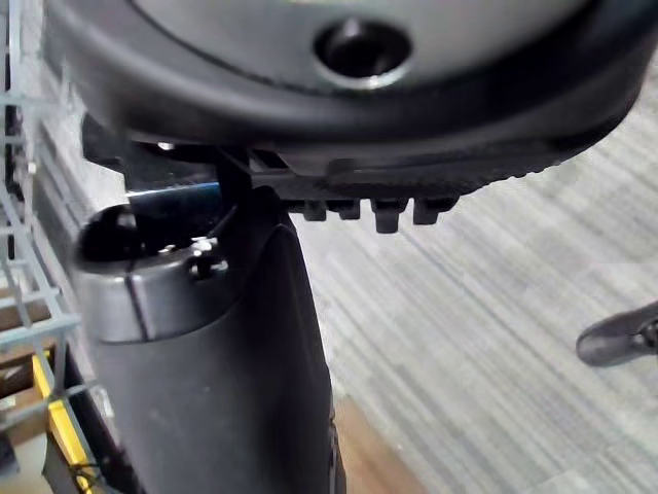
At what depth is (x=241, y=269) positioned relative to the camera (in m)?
0.06

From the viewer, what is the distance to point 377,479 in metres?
0.76

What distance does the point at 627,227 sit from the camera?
51.5 cm

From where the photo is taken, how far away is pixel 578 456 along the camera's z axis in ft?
2.05

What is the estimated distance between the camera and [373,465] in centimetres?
78.0

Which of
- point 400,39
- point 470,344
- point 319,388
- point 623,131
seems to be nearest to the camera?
point 400,39

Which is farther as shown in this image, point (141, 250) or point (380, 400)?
point (380, 400)

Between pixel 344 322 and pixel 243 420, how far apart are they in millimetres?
866

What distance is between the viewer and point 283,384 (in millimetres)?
65

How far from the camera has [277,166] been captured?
6.4 cm

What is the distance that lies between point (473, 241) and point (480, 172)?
63.5cm

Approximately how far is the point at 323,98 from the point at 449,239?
26.70 inches

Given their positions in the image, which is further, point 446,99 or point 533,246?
point 533,246

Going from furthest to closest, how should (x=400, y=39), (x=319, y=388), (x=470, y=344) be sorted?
1. (x=470, y=344)
2. (x=319, y=388)
3. (x=400, y=39)

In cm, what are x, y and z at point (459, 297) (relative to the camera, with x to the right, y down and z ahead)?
(27.8, 10.0, 69.5)

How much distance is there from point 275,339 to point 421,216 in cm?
7.4

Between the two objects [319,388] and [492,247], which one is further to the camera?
[492,247]

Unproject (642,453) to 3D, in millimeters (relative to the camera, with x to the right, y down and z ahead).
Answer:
(576, 374, 561)

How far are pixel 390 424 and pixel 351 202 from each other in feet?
3.20

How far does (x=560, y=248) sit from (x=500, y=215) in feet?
0.39

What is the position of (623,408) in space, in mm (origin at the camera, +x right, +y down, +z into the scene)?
(534, 286, 564)

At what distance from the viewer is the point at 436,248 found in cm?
69.6

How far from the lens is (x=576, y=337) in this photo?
0.59m
